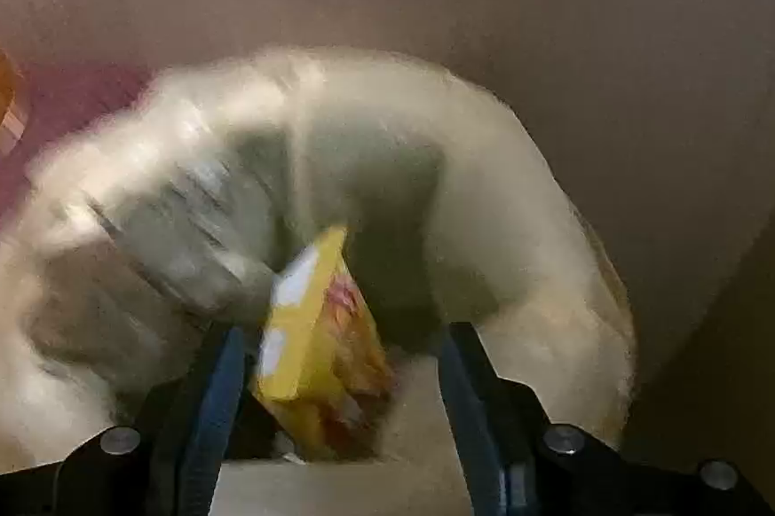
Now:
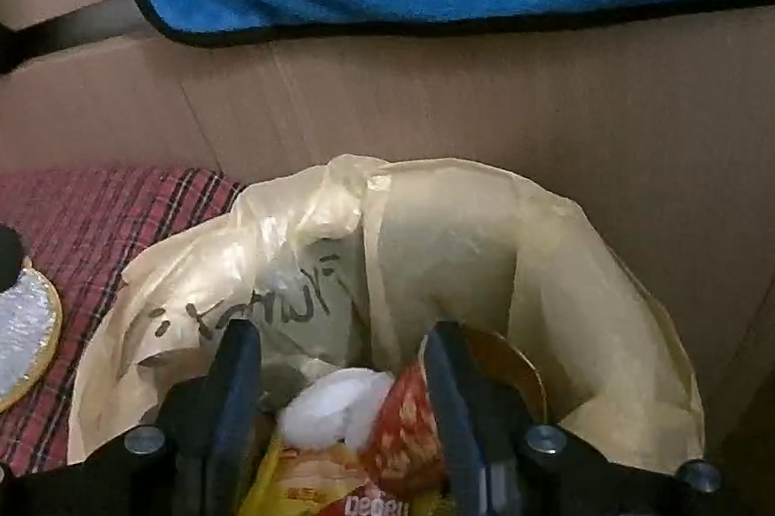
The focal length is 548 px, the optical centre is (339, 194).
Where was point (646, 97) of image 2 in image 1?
[586, 10]
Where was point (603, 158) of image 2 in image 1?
[537, 70]
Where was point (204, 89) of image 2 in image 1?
out of view
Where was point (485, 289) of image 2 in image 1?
[410, 187]
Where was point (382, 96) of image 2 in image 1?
out of view
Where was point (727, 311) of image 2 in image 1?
[657, 247]
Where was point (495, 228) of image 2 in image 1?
[422, 126]
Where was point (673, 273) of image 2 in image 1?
[603, 200]
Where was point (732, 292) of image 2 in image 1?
[664, 226]
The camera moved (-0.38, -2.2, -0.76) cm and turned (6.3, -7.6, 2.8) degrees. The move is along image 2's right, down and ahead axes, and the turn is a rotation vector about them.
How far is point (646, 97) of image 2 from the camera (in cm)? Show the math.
Same point in image 1: (586, 10)
Lens distortion: too large to triangulate
Depth by eye ≈ 22.8 cm
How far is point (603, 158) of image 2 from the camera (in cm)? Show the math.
Same point in image 1: (537, 70)
Lens distortion: too large to triangulate
Depth by eye ≈ 25.7 cm
